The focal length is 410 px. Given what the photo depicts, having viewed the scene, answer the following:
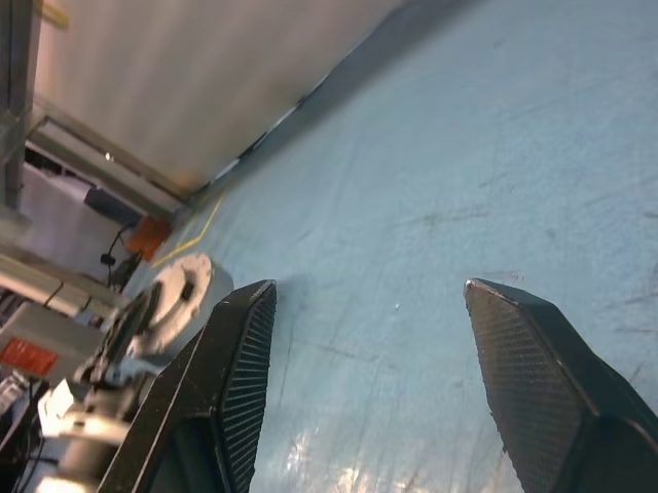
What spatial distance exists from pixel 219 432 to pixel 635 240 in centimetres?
15.9

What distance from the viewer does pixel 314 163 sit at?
18.82 inches

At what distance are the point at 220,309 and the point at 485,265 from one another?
154mm

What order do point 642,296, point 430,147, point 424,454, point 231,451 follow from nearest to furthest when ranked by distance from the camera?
point 231,451
point 642,296
point 424,454
point 430,147

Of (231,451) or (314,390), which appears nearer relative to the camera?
(231,451)

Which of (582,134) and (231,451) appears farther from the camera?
(582,134)

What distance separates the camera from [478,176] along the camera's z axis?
0.782ft

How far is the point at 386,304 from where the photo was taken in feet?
0.80

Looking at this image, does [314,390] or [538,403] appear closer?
[538,403]

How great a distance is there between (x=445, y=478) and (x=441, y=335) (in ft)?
0.20

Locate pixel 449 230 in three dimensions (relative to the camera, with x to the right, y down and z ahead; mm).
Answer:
(72, -9, 233)

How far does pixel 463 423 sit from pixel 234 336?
127 mm

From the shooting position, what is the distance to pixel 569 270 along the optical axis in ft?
0.53

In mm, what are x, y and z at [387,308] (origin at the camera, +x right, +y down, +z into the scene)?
(37, 37, 239)

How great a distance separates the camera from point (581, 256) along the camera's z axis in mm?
160

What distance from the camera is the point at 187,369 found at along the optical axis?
0.223 feet

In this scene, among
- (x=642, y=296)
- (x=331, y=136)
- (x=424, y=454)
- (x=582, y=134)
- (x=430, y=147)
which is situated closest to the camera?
(x=642, y=296)

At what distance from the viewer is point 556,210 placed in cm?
18.2

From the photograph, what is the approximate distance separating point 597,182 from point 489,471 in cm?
12.6

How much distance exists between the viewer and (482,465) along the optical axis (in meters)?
0.15

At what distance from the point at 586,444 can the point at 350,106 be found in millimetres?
464

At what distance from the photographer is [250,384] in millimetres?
77

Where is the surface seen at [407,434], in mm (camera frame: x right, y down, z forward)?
(37, 84, 180)
